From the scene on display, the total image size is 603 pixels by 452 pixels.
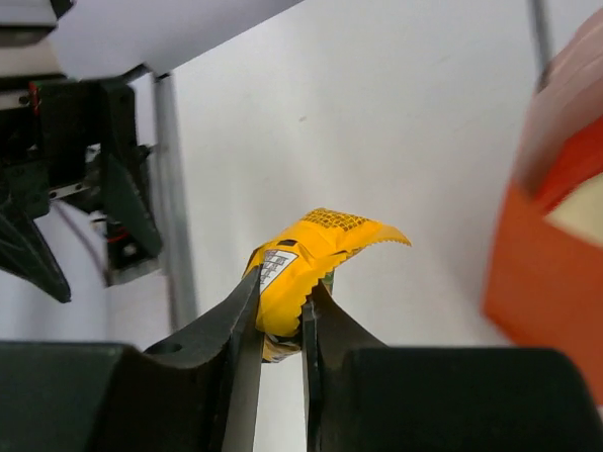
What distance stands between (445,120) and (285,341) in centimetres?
45.6

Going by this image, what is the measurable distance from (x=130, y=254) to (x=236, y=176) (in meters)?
0.20

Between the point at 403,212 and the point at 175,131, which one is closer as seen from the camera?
the point at 403,212

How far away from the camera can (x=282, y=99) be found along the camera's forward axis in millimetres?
618

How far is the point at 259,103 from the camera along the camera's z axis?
63.2 cm

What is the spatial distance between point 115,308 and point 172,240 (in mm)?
127

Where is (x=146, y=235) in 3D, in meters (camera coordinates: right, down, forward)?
(-0.117, 0.007, 0.298)

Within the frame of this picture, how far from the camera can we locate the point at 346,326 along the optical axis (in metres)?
0.09

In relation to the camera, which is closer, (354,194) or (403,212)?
(403,212)

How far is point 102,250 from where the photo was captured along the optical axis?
631 millimetres

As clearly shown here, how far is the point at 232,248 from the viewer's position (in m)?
0.54

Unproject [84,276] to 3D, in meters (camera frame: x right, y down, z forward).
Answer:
(-0.345, 0.080, 0.623)

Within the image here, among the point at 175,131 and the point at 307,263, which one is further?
the point at 175,131

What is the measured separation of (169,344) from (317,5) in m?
0.72

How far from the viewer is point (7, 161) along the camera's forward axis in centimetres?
25.5

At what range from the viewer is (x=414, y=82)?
1.790 feet

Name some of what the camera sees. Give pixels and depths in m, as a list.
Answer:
- packet [304,267]: 0.126 m
- bag [564,237]: 0.176 m

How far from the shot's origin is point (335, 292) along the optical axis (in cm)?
46.3
